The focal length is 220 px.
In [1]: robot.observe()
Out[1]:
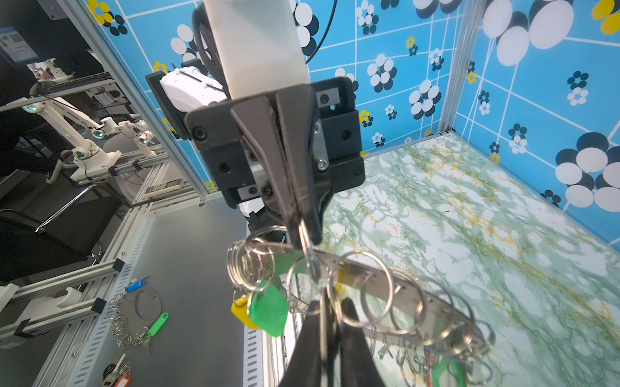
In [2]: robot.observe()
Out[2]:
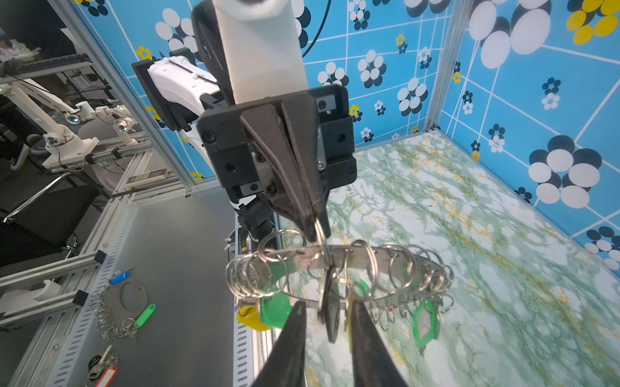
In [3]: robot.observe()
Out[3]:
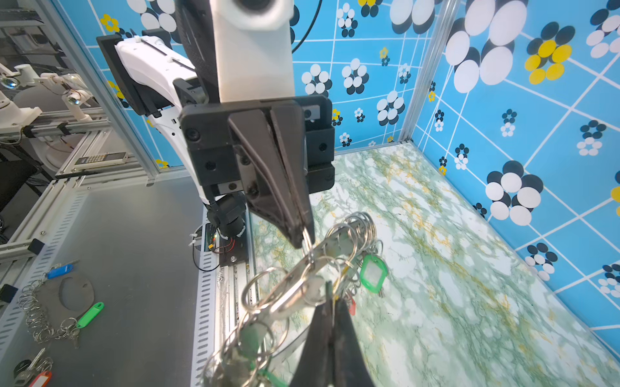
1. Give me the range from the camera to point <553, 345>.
18.7 inches.
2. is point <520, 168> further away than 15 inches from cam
yes
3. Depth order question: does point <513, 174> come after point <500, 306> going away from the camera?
yes
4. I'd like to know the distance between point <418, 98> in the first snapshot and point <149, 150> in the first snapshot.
I'd say 48.6 inches.
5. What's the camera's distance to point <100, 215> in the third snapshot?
I'd say 24.4 inches.
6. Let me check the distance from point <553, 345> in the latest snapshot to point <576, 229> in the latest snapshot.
About 10.1 inches.
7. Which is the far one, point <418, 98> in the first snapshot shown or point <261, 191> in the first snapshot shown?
Point <418, 98> in the first snapshot shown lies farther out.
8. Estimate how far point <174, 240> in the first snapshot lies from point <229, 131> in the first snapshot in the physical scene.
It's about 28.9 inches.
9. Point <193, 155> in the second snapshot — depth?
29.0 inches or so.
